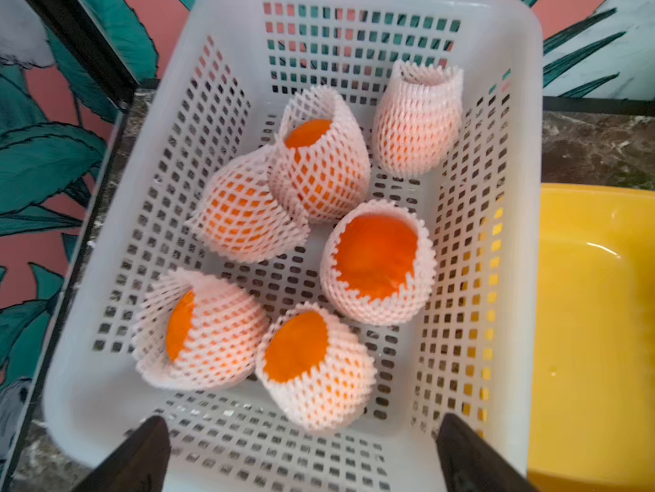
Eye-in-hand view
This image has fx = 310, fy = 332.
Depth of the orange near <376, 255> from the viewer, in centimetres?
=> 19.7 cm
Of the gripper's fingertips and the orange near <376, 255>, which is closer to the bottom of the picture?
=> The gripper's fingertips
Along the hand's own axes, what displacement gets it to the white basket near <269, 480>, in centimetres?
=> 1.7 cm left / 9.5 cm down / 3.9 cm forward
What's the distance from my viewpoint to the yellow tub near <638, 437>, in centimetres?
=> 23.1 cm
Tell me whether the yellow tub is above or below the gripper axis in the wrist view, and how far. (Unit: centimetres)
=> 13.0 cm down
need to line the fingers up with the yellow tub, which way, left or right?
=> Right
